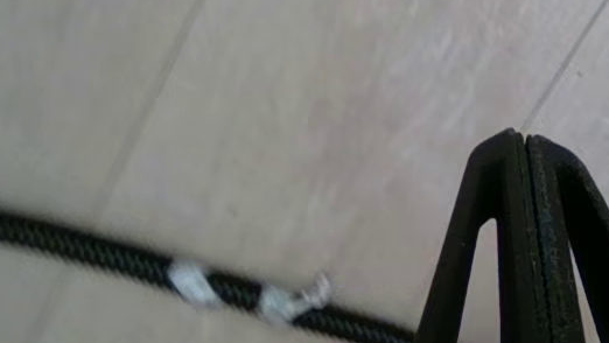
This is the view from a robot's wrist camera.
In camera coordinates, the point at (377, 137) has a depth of 44.2 cm.
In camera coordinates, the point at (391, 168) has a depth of 44.6 cm.
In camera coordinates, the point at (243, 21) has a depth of 43.5 cm.
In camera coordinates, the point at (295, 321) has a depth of 46.9 cm.
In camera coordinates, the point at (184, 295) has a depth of 47.6 cm.
